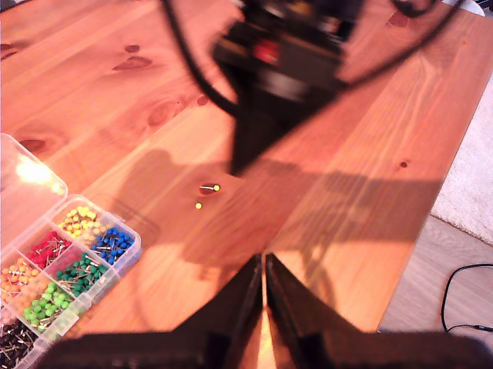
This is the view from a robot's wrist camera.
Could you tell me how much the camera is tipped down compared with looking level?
Approximately 54 degrees
